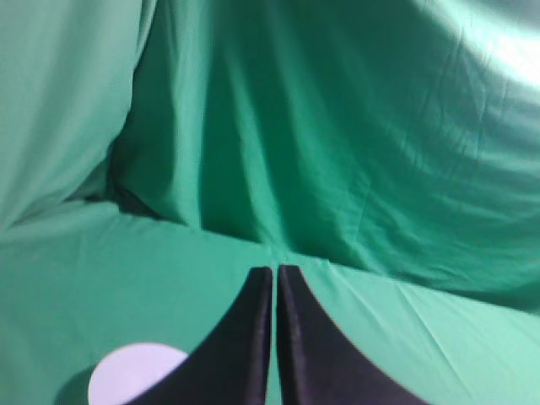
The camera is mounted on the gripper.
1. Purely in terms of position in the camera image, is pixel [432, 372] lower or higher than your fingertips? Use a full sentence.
Pixel [432, 372] is lower in the camera image.
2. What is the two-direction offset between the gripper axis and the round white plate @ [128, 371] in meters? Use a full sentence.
The move is 0.125 m to the left and 0.203 m down.
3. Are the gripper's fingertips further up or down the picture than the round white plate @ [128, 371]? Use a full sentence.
In the picture, the gripper's fingertips appear further up.
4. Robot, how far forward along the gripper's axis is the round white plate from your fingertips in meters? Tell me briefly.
0.177 m in the pointing direction.
